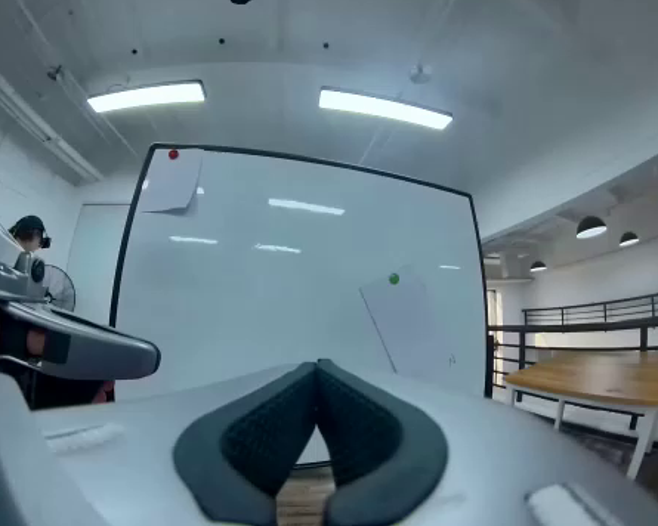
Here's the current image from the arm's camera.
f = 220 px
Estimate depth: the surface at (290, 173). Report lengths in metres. 0.617 m.
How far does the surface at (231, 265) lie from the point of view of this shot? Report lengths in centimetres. The camera is 52.0 cm from the surface at (231, 265).
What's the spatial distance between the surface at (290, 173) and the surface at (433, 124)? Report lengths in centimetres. Looks like 177.4 cm.
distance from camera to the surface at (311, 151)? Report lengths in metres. 2.824 m, roughly.
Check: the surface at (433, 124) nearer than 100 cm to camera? No
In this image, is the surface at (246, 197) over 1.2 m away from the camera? No
